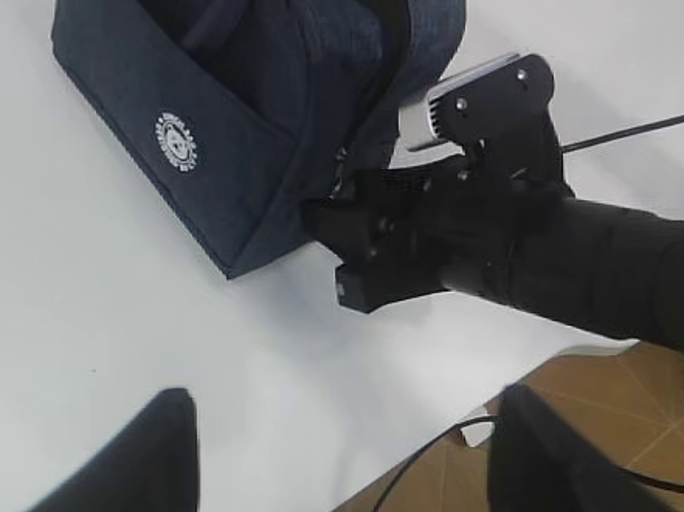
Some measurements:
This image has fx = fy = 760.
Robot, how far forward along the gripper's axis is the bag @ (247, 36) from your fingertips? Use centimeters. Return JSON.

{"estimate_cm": 26.5}

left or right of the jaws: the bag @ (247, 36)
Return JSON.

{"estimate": "left"}

